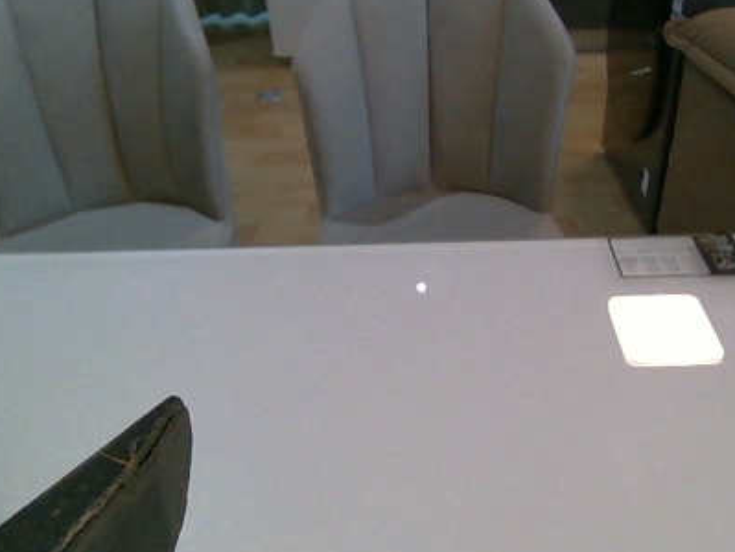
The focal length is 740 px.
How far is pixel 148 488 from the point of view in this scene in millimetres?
89

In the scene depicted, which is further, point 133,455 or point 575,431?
point 575,431

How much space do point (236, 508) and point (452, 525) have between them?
0.492 feet

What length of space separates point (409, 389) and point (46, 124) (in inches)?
36.87

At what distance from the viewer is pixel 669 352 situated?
2.086ft

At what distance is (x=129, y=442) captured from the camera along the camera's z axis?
0.296 feet

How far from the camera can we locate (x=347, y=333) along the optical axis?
2.263ft

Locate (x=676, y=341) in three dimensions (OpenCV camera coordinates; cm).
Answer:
(28.2, 6.0, 64.7)

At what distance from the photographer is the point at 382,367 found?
2.119 ft

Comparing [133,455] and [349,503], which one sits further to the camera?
[349,503]

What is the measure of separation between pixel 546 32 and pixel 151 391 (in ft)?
2.646

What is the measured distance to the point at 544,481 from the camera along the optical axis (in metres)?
0.527

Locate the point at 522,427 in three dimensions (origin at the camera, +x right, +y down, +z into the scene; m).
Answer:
(0.123, 0.120, 0.574)

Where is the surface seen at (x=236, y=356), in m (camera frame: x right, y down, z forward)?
(-0.116, 0.072, 0.673)

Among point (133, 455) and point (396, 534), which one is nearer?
point (133, 455)

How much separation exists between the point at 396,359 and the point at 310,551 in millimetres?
208

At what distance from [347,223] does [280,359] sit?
26.52 inches

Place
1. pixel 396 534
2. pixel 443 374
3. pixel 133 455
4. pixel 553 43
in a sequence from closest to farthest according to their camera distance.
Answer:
pixel 133 455, pixel 396 534, pixel 443 374, pixel 553 43

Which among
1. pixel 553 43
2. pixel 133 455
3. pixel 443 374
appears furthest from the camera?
pixel 553 43

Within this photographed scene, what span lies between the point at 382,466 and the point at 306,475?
56mm

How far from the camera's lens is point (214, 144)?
1.268 meters

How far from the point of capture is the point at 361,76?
3.998 ft

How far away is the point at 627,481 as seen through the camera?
52.1 centimetres
